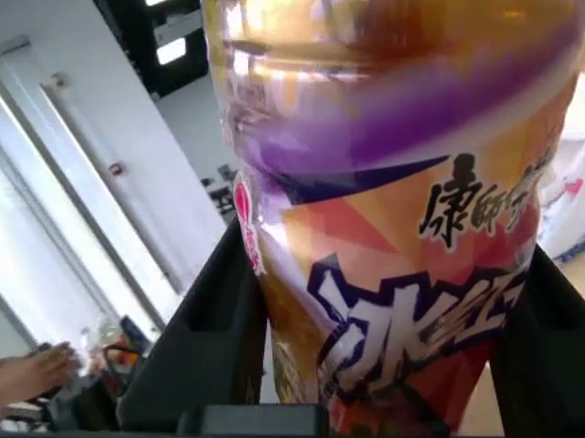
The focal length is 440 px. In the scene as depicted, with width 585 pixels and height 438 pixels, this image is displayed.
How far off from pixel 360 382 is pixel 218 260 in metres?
0.04

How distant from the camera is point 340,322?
3.10 inches

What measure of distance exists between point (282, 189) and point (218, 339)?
1.21 inches

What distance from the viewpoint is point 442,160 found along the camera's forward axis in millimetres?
62

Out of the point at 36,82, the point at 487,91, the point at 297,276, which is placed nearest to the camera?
the point at 487,91

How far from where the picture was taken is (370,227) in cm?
6.8

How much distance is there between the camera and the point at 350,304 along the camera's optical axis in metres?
0.08

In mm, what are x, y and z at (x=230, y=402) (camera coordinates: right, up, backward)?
(-10, -29, -70)

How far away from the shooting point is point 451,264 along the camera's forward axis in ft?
0.23

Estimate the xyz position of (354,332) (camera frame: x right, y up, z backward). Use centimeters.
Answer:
(1.1, -2.1, -7.9)

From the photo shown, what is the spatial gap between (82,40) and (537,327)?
3.48 meters

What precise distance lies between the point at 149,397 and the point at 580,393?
0.07 m

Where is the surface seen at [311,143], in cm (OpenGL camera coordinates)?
(0.3, 1.1, -6.3)

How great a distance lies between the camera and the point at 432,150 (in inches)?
2.40

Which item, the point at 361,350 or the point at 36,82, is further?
the point at 36,82

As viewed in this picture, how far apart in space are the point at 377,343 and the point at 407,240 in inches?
0.89

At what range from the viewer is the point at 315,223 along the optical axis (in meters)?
0.07

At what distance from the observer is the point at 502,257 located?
73 mm

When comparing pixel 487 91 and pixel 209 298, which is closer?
pixel 487 91

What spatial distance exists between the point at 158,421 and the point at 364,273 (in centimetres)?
3.8

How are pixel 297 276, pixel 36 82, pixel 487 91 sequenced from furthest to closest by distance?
pixel 36 82, pixel 297 276, pixel 487 91

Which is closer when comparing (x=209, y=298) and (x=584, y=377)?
(x=584, y=377)

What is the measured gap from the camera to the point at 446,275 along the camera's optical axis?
0.07m
